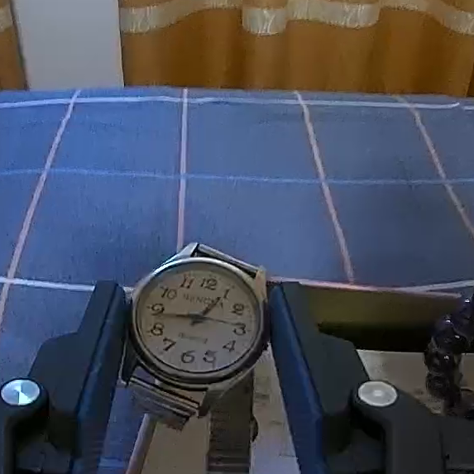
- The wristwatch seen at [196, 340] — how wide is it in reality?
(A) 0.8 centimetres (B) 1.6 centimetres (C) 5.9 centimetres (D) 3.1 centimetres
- D
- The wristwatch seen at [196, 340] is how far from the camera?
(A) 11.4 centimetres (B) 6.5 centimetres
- A
